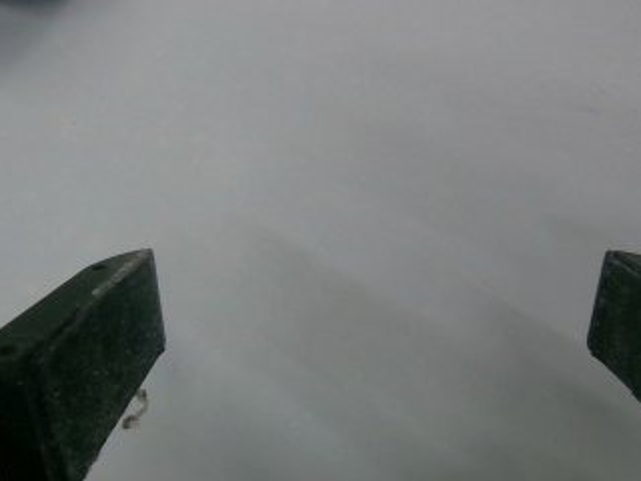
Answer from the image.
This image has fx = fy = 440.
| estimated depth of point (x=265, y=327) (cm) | 12 |
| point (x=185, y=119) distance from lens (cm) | 16 |
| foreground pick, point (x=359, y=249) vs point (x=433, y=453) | point (x=433, y=453) |
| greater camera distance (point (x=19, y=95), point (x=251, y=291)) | point (x=19, y=95) |
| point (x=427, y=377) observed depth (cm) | 11 |
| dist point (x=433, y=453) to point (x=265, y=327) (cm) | 5 |
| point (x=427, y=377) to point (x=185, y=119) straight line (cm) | 12 |
